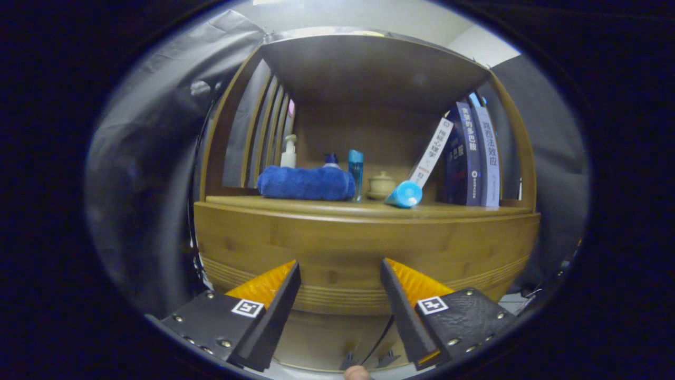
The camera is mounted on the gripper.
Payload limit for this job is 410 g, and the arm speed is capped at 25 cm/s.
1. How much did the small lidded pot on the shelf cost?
I can't tell its price from the photo.
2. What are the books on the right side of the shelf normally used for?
Reading
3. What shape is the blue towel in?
It is rolled or folded into a long, rounded bundle.
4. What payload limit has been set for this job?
The payload limit is 410 g.
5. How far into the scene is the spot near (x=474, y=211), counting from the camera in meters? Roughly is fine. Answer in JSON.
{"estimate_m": 0.17}
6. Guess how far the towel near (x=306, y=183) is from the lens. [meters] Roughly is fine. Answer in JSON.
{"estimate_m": 0.28}
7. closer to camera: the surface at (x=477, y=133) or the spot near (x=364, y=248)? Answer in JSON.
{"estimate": "spot near (x=364, y=248)"}
